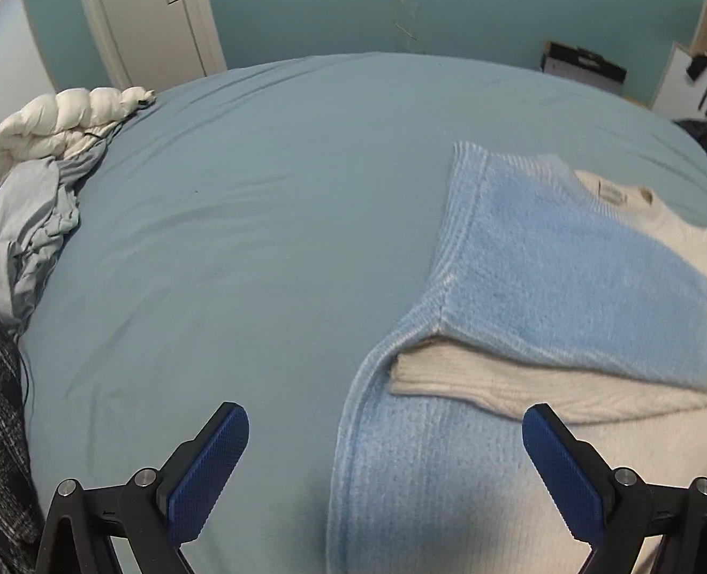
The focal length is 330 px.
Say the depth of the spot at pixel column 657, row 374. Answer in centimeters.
Its depth is about 19.2 cm.
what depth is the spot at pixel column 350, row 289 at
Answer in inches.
The camera is 11.7 in from the spot at pixel column 350, row 289.
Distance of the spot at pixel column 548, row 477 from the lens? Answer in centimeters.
About 7.6 cm from the camera.
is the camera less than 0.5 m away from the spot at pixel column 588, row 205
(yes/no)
yes
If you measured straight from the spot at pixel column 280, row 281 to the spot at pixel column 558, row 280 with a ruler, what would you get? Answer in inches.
About 10.4 in.
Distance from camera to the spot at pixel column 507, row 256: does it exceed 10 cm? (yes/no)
yes
